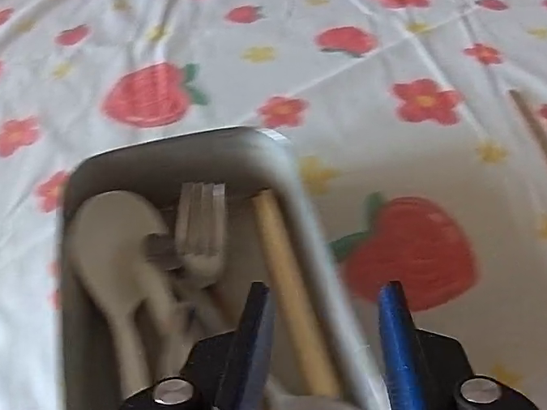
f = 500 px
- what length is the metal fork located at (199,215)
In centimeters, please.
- about 5.6 cm
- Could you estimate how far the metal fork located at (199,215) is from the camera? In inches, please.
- about 10.4 in
